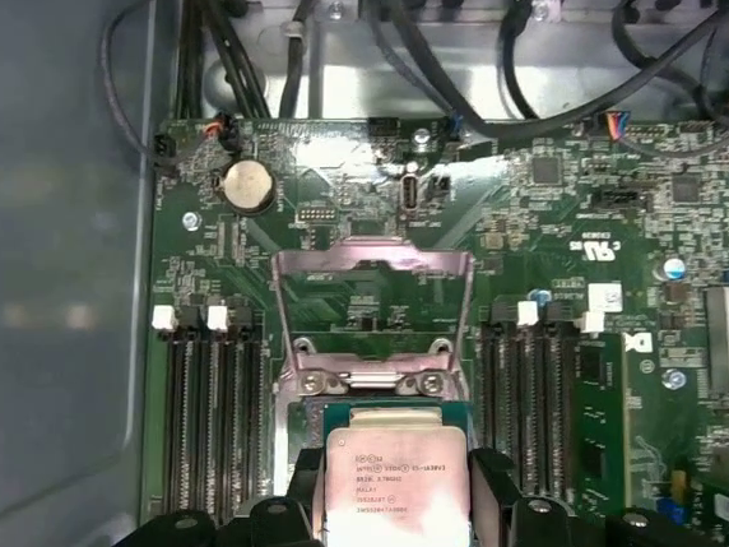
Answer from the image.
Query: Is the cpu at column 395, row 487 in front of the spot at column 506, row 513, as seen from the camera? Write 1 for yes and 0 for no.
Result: 0
